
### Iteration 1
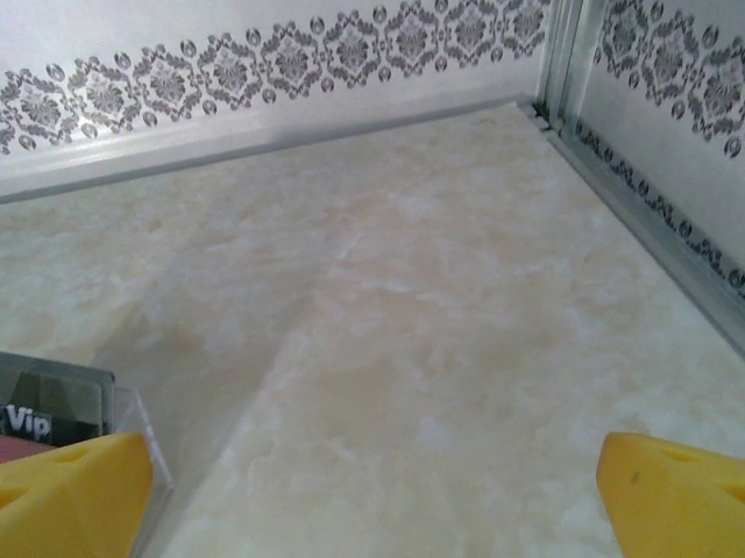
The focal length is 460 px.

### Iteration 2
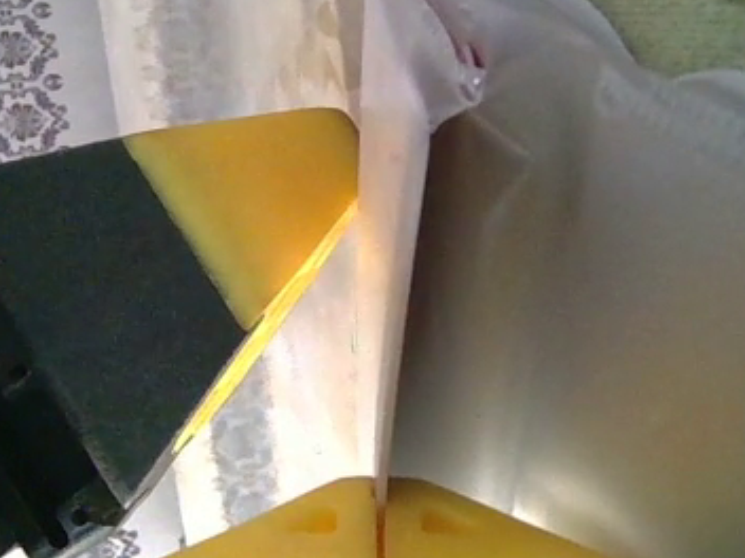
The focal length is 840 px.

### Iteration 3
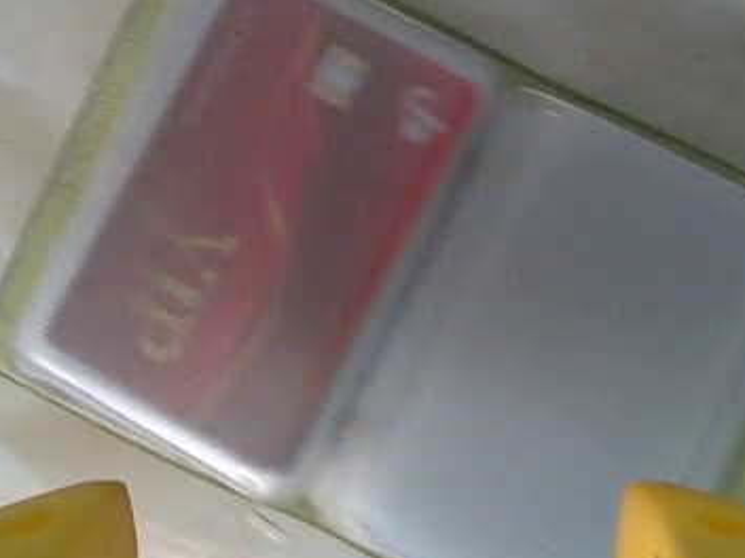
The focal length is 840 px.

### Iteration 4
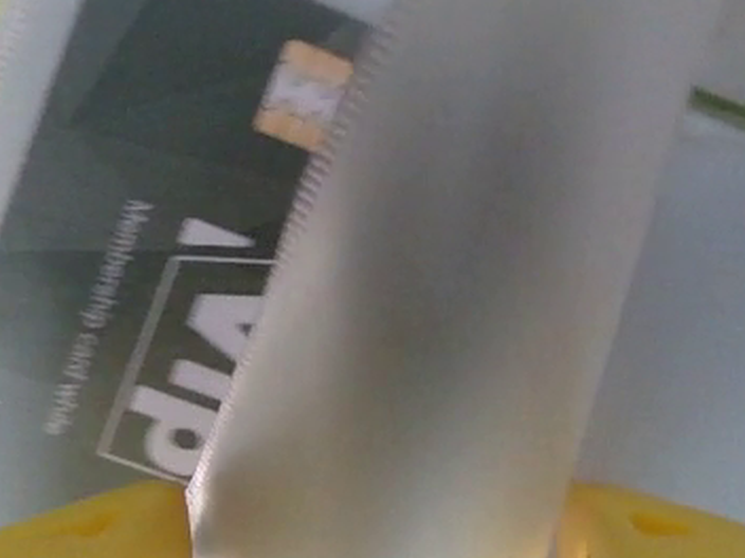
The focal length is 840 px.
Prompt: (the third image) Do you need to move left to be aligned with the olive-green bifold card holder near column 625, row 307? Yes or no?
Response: no

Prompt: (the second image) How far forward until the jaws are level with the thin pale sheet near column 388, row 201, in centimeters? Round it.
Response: 6 cm

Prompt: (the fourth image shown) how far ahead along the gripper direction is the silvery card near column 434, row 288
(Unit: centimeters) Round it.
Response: 1 cm

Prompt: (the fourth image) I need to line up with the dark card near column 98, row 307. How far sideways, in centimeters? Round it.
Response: left by 3 cm

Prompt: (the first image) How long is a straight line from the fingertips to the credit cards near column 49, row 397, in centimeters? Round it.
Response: 20 cm

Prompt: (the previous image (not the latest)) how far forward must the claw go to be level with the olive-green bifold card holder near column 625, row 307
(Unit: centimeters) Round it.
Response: 7 cm

